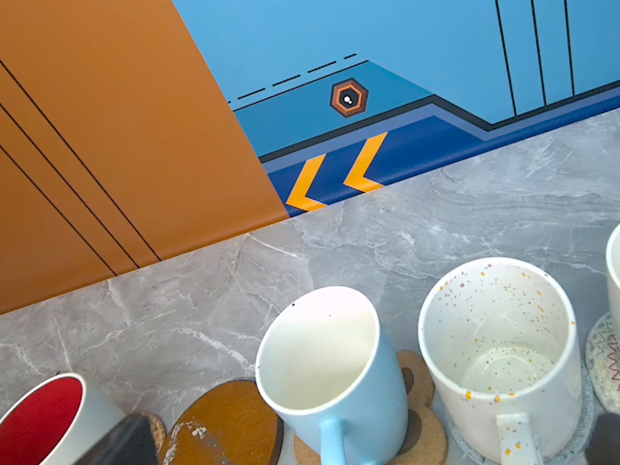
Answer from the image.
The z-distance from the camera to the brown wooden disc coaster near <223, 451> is 398 mm.
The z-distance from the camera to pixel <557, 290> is 252 mm.
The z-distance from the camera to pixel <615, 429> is 82 mm.
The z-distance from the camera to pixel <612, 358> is 304 mm.
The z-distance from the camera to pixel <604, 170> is 421 mm.
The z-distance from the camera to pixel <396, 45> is 481 mm.
